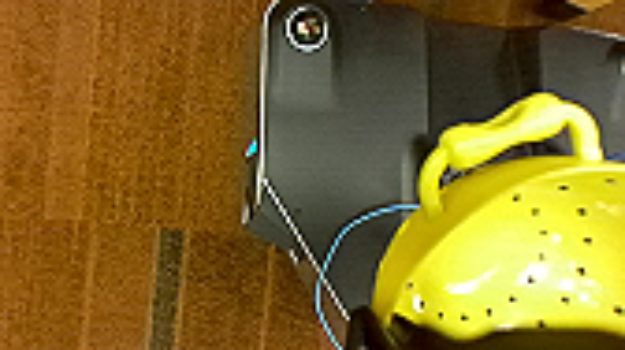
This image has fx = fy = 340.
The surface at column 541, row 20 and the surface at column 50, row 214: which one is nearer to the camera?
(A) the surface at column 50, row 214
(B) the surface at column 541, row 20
(A) the surface at column 50, row 214
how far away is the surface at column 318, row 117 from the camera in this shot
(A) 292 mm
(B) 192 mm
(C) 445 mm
(C) 445 mm
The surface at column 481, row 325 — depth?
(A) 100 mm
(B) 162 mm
(B) 162 mm
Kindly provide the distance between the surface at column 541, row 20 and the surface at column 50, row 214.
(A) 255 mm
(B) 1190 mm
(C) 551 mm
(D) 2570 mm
(B) 1190 mm
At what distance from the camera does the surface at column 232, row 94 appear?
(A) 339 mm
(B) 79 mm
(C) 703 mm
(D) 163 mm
(C) 703 mm
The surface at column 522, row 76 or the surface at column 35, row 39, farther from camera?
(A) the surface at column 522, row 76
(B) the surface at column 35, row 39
(B) the surface at column 35, row 39
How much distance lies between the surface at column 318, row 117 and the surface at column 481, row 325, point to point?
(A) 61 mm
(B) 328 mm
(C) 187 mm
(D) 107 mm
(B) 328 mm
